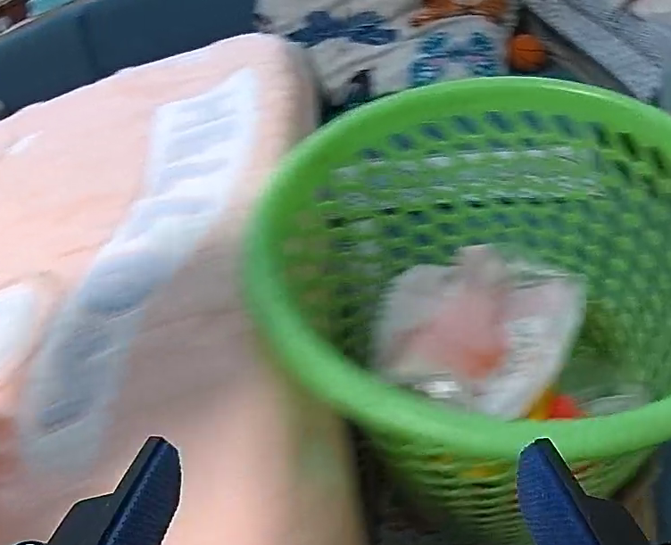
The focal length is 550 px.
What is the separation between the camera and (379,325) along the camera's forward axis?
1.001 ft

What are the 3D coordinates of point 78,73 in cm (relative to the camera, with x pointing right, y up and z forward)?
(-67.0, 52.5, 125.7)

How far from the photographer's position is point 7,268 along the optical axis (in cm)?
32.6

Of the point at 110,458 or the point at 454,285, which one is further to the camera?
the point at 454,285

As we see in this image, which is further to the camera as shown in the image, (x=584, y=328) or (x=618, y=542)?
(x=584, y=328)

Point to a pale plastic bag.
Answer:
(478,334)

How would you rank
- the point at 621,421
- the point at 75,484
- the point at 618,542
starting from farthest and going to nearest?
1. the point at 75,484
2. the point at 621,421
3. the point at 618,542

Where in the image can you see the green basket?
(523,107)

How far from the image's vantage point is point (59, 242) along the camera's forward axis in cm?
33.4

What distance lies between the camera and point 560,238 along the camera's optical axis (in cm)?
38.3

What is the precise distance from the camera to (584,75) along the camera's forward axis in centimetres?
101.2

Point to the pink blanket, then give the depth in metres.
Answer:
(166, 352), 0.236 metres

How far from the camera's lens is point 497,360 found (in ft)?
0.919

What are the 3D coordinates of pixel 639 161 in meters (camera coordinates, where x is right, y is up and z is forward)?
(0.189, 0.072, 0.302)

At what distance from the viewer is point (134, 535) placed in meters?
0.083

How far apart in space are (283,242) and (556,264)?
0.230 m

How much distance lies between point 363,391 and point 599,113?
0.248 m

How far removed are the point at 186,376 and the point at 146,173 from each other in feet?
0.685

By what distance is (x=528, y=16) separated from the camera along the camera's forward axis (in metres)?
1.124

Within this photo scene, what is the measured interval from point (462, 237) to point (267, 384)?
23.8 centimetres
